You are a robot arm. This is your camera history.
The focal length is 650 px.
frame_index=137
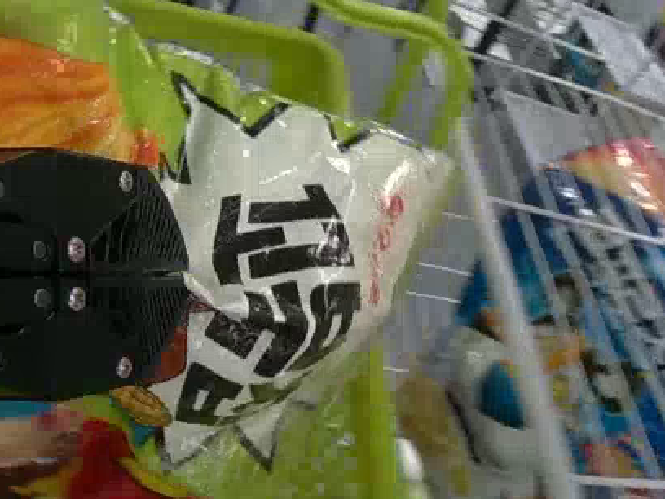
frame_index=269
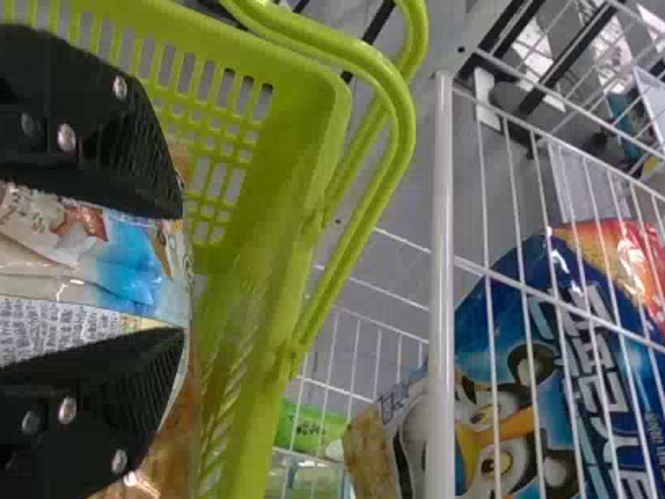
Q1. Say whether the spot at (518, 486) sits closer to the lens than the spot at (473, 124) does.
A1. yes

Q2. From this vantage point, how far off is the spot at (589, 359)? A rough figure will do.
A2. approximately 40 cm

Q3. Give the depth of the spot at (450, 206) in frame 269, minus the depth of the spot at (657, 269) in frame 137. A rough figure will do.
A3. -6 cm

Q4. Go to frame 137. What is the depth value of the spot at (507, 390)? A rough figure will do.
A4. approximately 46 cm

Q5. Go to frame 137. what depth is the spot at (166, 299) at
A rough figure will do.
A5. approximately 16 cm

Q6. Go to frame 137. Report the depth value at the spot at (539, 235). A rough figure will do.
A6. approximately 47 cm

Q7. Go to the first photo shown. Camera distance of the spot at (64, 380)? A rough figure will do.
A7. approximately 12 cm

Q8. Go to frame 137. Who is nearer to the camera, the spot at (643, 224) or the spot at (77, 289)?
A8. the spot at (77, 289)

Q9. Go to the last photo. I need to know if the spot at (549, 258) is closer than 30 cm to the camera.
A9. no

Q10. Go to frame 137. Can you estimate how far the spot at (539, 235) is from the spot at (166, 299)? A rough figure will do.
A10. approximately 37 cm

